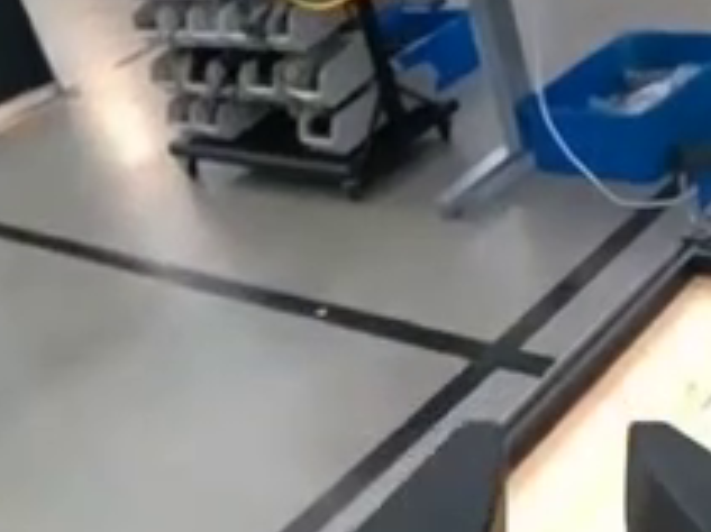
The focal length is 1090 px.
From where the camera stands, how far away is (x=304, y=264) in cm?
310.6

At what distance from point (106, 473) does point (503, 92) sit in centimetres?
161.9

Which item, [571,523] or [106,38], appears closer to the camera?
[571,523]

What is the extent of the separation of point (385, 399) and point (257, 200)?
1371 mm

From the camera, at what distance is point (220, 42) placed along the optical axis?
11.115 ft

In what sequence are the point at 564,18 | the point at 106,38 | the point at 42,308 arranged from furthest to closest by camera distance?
the point at 106,38, the point at 564,18, the point at 42,308

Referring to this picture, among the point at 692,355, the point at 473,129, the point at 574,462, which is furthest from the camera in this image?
the point at 473,129

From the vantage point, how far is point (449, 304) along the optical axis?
105.44 inches

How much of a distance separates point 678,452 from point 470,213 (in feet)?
9.92

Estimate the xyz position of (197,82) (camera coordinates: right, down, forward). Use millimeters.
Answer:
(-503, -595, 3632)

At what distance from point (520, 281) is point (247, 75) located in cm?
125.1

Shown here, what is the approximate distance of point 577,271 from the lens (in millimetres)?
2628

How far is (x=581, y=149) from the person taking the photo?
298.0 centimetres

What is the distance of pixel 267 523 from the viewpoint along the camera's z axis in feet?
7.00

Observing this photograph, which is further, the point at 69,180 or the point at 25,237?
the point at 69,180

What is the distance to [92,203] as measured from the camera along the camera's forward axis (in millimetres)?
4017

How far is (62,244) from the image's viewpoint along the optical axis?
3770 millimetres

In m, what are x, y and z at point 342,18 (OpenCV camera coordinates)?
(-0.031, -0.722, 3.223)

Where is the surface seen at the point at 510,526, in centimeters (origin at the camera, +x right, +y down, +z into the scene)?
(9.3, 15.5, 64.1)

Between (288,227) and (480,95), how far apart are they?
3.011 ft

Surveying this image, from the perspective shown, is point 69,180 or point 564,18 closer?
point 564,18

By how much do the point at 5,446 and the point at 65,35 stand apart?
3315mm

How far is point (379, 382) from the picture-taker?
2459 millimetres
